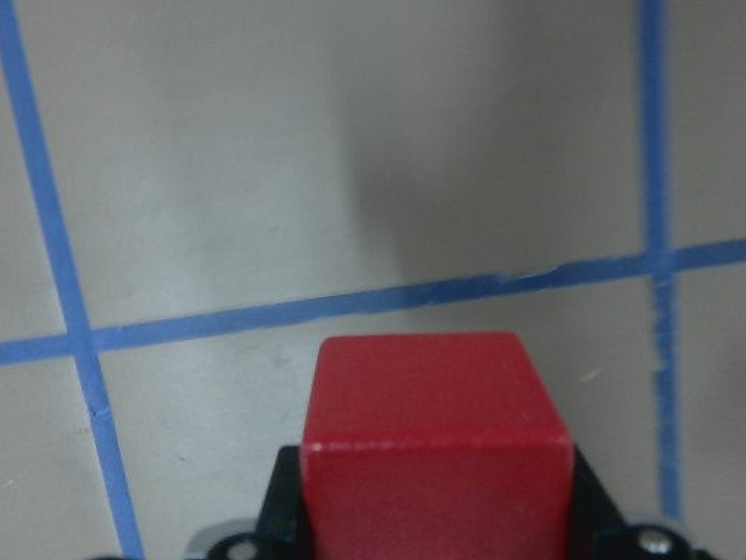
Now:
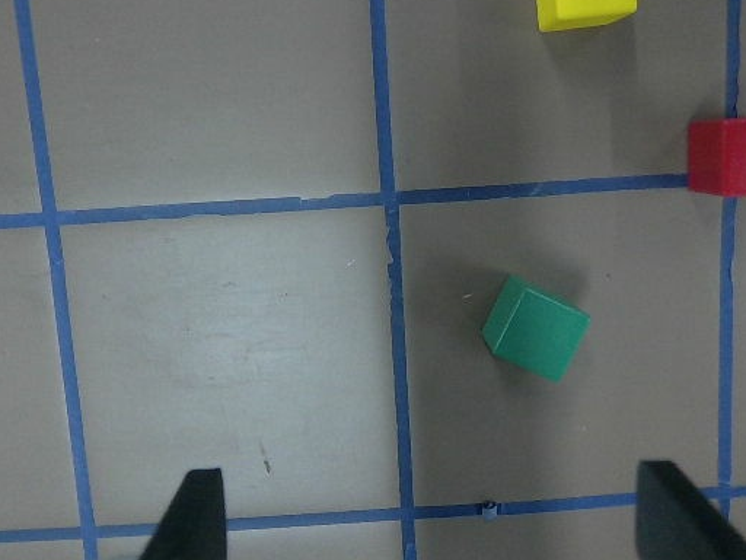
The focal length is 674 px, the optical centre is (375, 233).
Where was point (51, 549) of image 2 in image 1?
out of view
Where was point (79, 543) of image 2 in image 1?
out of view
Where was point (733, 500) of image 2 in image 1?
out of view
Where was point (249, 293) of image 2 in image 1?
hidden
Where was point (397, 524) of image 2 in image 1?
out of view
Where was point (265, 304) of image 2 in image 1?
hidden
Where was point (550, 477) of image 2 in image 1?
out of view
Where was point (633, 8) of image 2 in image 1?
out of view
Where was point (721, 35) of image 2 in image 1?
out of view
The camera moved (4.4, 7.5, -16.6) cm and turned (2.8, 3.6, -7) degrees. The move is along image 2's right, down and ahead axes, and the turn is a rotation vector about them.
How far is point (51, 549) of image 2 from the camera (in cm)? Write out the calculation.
Same point in image 1: out of view, so can't triangulate
Depth by eye ~ 51.1 cm
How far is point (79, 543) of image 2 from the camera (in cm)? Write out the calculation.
Same point in image 1: out of view, so can't triangulate
Depth by eye ~ 51.0 cm
